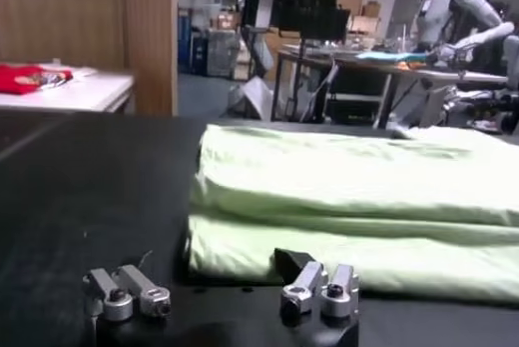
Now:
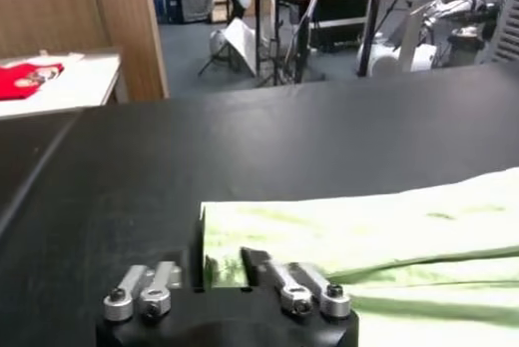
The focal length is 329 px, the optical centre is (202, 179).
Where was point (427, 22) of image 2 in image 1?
[446, 106]
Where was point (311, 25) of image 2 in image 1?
[328, 95]
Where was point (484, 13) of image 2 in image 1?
[509, 102]
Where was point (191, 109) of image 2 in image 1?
[196, 128]
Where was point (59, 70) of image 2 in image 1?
[66, 77]
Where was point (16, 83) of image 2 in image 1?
[16, 79]
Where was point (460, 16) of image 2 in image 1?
[483, 102]
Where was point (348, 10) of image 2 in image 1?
[365, 88]
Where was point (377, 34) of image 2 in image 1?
[392, 114]
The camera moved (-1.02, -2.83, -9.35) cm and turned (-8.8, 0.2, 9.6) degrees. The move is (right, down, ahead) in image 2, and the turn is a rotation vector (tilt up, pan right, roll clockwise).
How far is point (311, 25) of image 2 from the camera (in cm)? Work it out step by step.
Same point in image 1: (328, 95)
Lens distortion: small
Without the rotation = (328, 95) rotated by (8.8, -0.2, -9.6) degrees = (313, 17)
Disparity in y = 17 − 25 = -8 px, too small to triangulate
Depth by eye ≈ 376.6 cm
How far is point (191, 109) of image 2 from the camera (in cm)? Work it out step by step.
Same point in image 1: (196, 128)
Lens distortion: small
Without the rotation = (196, 128) rotated by (8.8, -0.2, -9.6) degrees = (182, 77)
Disparity in y = 77 − 109 = -32 px
Pixels from centre = 77 − 179 = -102 px
Depth = (focal length × move down − pixels from centre × move ahead) ÷ disparity = (329 × (-2.83) − (-102) × (-9.35)) ÷ (-32) = (-931.07 − 953.7) ÷ (-32) = -1884.77 ÷ (-32) = 58.9 cm
